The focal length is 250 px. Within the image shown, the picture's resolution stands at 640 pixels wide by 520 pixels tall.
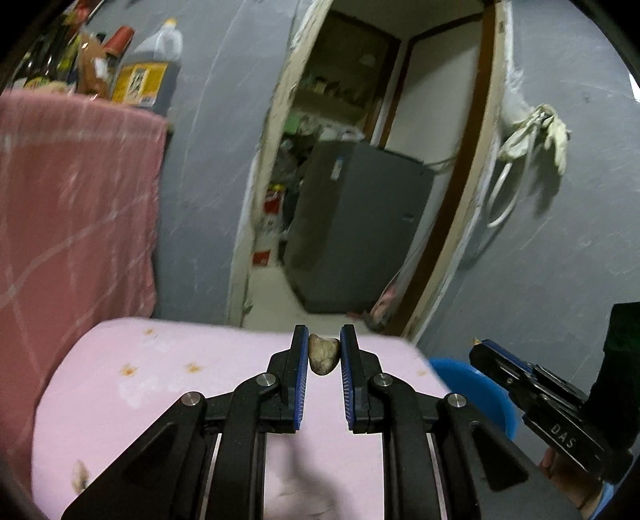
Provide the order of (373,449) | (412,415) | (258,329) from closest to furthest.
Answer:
1. (412,415)
2. (373,449)
3. (258,329)

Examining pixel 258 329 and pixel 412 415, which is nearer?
pixel 412 415

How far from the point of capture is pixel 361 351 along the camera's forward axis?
10.1 cm

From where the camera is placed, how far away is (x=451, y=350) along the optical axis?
895 mm

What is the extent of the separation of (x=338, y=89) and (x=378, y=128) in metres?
0.45

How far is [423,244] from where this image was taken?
1165 mm

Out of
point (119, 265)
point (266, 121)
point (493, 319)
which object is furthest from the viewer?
point (493, 319)

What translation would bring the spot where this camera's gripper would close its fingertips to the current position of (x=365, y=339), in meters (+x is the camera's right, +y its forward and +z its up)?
(0.066, 0.215, -0.067)

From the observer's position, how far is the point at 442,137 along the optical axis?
3.553 ft

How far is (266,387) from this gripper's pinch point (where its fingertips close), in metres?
0.06

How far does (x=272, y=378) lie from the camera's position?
0.08 m

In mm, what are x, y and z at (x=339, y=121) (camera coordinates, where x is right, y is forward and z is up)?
(147, 1678, 1169)

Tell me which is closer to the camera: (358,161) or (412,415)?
(412,415)

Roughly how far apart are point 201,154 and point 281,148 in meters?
1.08

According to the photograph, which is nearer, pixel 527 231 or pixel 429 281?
pixel 527 231

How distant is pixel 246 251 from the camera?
615 millimetres

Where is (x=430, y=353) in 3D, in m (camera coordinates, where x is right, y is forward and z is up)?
(0.500, 1.002, -0.383)

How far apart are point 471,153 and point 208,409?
3.351 ft

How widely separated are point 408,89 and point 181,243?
5.859 ft

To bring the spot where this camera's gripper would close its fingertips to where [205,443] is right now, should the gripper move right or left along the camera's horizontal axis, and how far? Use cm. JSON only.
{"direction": "left", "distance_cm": 3.6}

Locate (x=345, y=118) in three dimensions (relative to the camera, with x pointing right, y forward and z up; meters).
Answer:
(0.196, 1.676, 1.194)

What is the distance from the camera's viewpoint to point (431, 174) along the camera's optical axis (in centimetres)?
109.5

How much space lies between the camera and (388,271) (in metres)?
1.26

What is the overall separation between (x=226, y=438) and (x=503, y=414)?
0.55m

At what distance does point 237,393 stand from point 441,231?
0.96m

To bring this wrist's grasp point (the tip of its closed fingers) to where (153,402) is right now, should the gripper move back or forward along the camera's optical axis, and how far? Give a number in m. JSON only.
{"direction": "forward", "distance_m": 0.021}

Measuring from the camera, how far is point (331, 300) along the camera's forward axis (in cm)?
123.8
